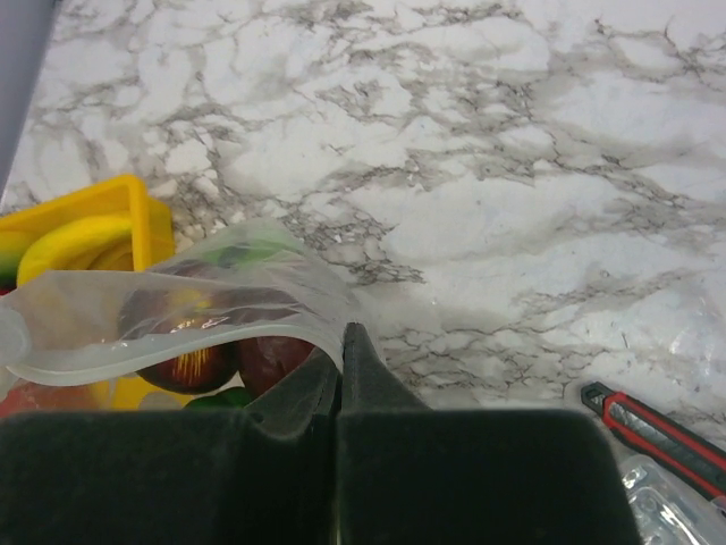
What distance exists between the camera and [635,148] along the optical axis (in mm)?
352

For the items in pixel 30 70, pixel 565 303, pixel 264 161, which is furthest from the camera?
pixel 30 70

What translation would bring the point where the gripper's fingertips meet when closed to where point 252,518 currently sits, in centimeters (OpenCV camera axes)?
(-0.5, 0.4, -10.7)

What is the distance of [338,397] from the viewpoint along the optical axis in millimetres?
92

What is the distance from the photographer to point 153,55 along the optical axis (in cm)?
51.7

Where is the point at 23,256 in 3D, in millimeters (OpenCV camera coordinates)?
(-354, -19, 454)

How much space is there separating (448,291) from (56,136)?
518 mm

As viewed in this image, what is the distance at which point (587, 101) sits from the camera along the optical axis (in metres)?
0.368

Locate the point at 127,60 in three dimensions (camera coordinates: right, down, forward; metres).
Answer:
(-0.286, -0.257, 0.528)

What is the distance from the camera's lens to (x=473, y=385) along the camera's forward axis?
36.3 cm

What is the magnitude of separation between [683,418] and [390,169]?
30.2cm

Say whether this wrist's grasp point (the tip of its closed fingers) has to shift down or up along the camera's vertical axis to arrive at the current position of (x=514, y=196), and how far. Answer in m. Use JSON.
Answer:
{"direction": "up", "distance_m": 0.085}

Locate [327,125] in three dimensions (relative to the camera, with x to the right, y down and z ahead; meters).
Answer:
(-0.038, -0.146, 0.436)

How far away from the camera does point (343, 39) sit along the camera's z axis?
1.459ft

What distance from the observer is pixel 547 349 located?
35.1 centimetres

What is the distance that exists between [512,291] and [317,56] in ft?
0.994

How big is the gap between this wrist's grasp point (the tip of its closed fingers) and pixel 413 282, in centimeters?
24.6

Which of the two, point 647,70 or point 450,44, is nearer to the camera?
point 647,70

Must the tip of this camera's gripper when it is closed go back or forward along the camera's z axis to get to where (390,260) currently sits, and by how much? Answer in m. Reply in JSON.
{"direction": "forward", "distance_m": 0.249}

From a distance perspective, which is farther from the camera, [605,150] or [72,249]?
[72,249]

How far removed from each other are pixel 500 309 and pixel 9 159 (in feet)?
2.115

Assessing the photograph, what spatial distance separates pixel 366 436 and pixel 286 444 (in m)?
0.014

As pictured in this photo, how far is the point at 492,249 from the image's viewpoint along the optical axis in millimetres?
374

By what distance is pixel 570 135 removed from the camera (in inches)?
14.48

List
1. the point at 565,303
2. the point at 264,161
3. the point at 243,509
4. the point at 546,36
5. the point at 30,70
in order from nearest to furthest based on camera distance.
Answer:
the point at 243,509 < the point at 565,303 < the point at 546,36 < the point at 264,161 < the point at 30,70

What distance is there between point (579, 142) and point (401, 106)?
16.0 centimetres

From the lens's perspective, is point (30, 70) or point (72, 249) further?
point (30, 70)
